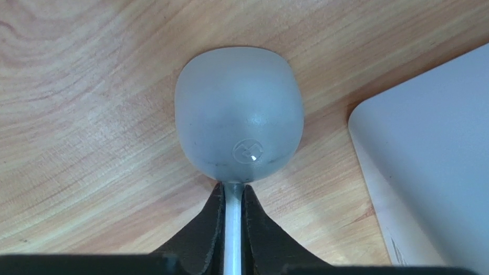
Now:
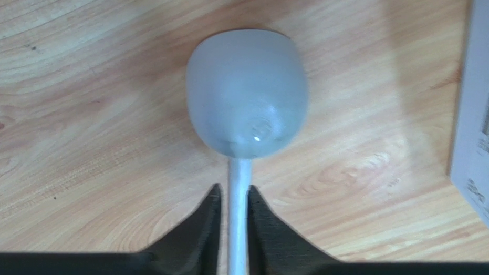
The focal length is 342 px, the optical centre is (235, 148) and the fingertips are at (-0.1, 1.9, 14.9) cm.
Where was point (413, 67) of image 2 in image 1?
[331, 211]
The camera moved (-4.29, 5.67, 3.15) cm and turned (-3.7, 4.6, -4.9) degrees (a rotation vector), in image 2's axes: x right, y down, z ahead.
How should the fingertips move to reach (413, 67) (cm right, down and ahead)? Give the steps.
Same point in image 1: (331, 211)
Lens distortion: small
Corrected for the turn = (331, 211) rotated by (3.7, -4.6, 4.9) degrees = (297, 194)
Parallax in y = 194 − 67 = 127 px
Pixels from centre = 194 − 148 = 46 px
Depth = (focal length × move down − pixels from centre × move ahead) ÷ parallax = (342 × 5.67 − 46 × 3.15) ÷ 127 = (1939.14 − 144.9) ÷ 127 = 1794.24 ÷ 127 = 14.1 cm
Right of the camera = (x − centre x) × depth ÷ focal length = (413 − 235) × 14.1 ÷ 342 = 7.3 cm
Down from the camera = (y − centre y) × depth ÷ focal length = (67 − 148) × 14.1 ÷ 342 = -3.3 cm
From the fingertips = (right, down, depth) − fingertips = (7.3, -3.3, 14.1) − (-0.1, 1.9, 14.9) = (7.4, -5.2, -0.8) cm
Would the fingertips close on that exact spot? no
